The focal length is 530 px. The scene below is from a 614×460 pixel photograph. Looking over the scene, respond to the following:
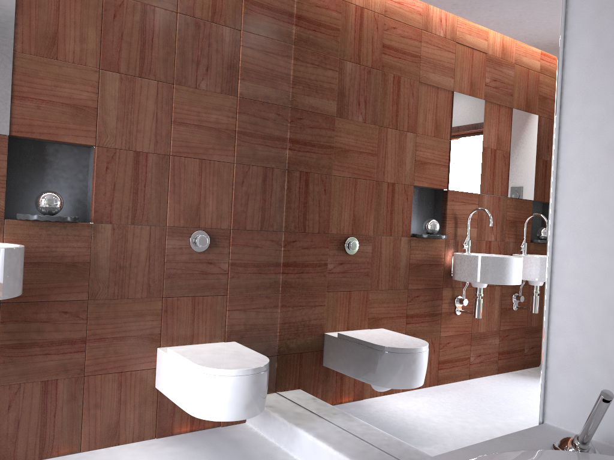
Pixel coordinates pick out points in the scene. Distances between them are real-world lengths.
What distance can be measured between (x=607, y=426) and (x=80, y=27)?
229 centimetres

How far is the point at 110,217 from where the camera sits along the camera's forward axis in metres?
2.23

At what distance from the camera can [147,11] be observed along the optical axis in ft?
7.52

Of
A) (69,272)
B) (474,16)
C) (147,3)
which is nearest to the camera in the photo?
(474,16)

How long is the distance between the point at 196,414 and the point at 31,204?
1.08 metres

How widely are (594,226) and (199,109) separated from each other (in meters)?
1.70

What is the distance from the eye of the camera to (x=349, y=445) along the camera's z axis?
2.11 m

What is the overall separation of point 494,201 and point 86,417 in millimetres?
1820

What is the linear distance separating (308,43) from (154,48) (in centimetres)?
74

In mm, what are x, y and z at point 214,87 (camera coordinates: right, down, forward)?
(-429, -664, 2479)

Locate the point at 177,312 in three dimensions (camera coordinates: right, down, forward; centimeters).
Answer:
(-59, 37, 241)

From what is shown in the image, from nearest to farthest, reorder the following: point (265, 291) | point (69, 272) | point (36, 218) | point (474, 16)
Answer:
point (474, 16)
point (36, 218)
point (69, 272)
point (265, 291)

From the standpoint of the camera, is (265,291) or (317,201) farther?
(265,291)

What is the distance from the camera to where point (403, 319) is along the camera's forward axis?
2000 mm

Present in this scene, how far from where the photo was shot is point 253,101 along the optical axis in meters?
2.59

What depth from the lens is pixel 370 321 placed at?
7.06ft

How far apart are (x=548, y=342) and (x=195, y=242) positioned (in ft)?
4.98

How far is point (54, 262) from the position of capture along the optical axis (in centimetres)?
212

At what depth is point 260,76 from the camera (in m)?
2.61

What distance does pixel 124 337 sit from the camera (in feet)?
7.50

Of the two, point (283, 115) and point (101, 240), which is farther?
point (283, 115)

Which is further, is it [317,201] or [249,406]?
[317,201]

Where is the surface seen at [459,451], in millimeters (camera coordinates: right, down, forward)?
(377, 547, 1313)
